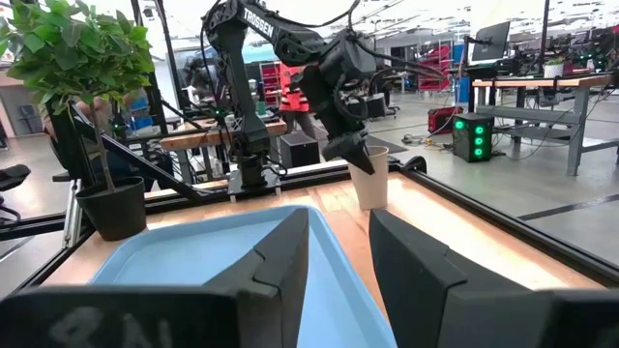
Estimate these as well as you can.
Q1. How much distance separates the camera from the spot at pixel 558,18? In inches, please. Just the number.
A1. 145.1

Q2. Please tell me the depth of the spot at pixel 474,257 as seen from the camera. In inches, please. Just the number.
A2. 16.8

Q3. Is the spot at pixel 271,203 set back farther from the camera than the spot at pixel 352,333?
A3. Yes

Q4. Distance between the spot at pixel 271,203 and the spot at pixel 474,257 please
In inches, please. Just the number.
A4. 16.7

